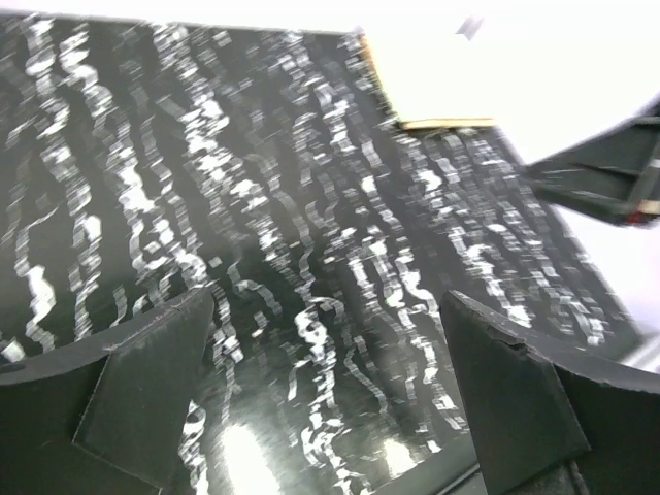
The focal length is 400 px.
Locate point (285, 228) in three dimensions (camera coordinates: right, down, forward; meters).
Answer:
(-0.059, -0.029, 0.516)

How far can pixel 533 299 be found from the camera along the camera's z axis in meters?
0.623

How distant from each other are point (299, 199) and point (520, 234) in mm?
394

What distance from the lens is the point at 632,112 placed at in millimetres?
680

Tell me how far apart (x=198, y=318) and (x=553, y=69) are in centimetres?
87.8

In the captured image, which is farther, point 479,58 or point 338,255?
point 479,58

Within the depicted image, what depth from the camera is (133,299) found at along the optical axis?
1.337ft

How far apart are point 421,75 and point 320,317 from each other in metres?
0.508

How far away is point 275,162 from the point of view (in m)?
0.561

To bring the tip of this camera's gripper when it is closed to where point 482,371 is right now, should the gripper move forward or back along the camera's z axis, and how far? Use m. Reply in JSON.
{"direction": "back", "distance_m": 0.035}

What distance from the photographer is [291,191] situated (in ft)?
1.797

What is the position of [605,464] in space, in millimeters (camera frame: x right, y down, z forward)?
(44, 35, 65)

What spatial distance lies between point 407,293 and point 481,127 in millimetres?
444

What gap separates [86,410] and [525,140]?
926 millimetres

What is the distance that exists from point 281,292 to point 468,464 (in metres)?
0.293

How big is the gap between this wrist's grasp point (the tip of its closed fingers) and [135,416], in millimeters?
74

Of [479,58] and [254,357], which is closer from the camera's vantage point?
[254,357]

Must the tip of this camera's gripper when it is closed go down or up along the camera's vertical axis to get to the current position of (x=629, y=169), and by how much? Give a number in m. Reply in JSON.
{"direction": "up", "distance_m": 0.076}

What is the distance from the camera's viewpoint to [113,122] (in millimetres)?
497

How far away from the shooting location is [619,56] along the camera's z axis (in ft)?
2.225

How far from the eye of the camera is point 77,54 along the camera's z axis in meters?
0.524

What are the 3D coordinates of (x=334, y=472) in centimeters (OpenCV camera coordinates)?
(0.3, 22.2, 40.1)

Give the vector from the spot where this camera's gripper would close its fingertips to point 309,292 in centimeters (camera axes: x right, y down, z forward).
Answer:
(-2.4, 3.0, 33.6)

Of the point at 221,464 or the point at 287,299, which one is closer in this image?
the point at 221,464

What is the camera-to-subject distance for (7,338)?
0.353 metres

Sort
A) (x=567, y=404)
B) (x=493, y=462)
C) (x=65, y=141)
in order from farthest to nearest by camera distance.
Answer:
(x=65, y=141) > (x=493, y=462) > (x=567, y=404)

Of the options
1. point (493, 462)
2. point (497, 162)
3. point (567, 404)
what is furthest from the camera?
point (497, 162)
